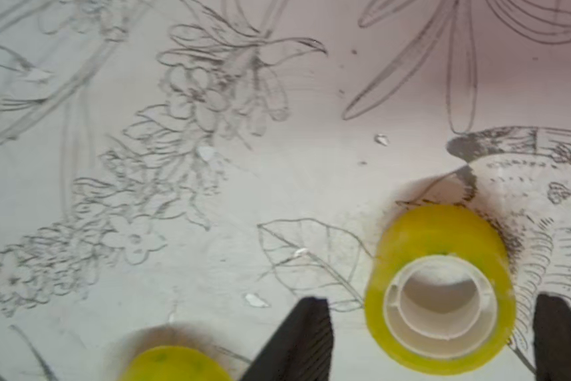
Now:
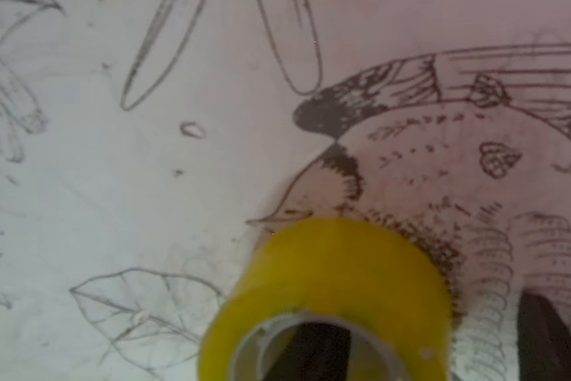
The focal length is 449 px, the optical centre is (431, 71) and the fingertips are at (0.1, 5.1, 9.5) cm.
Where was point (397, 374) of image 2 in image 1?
[485, 304]
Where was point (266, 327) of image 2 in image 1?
[418, 262]
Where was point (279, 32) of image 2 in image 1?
[454, 96]
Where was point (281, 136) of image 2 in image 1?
[434, 154]
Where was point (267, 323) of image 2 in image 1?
[421, 259]
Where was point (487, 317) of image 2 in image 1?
[527, 288]
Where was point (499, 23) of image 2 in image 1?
out of view
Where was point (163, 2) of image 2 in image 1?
[391, 64]
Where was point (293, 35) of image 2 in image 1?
[461, 100]
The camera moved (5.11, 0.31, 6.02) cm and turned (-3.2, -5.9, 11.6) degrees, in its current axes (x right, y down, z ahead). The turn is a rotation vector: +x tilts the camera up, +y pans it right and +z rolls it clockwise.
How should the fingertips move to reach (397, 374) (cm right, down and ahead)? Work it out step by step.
Same point in image 1: (485, 304)
Lens distortion: small
Without the rotation = (485, 304) rotated by (3.2, 5.9, -11.6) degrees = (574, 258)
Disparity in x = 574 - 397 = 177 px
Pixels from centre = 574 - 431 = 143 px
Depth = (focal length * move right - pixels from centre * move ahead) / disparity = (449 * 5.11 - 143 * 6.02) / 177 = (2294.39 - 860.86) / 177 = 1433.53 / 177 = 8.1 cm
Right of the camera: about -0.6 cm
Down from the camera: about 5.1 cm
Offset = (right, down, depth) - fingertips = (-0.6, 5.1, 8.1) - (0.1, 5.1, 9.5) = (-0.7, 0.0, -1.4) cm
Would closing now pinch that exact spot? yes
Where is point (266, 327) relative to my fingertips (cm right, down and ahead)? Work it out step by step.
Same point in image 1: (418, 262)
Lens distortion: small
Without the rotation = (418, 262) rotated by (3.2, 5.9, -11.6) degrees = (499, 228)
Disparity in x = 499 - 266 = 233 px
Pixels from centre = 499 - 431 = 68 px
Depth = (focal length * move right - pixels from centre * move ahead) / disparity = (449 * 5.11 - 68 * 6.02) / 233 = (2294.39 - 409.36) / 233 = 1885.03 / 233 = 8.1 cm
Right of the camera: about -3.0 cm
Down from the camera: about 4.3 cm
Offset = (right, down, depth) - fingertips = (-3.0, 4.3, 8.1) - (0.1, 5.1, 9.5) = (-3.1, -0.8, -1.4) cm
Would closing now pinch that exact spot? maybe
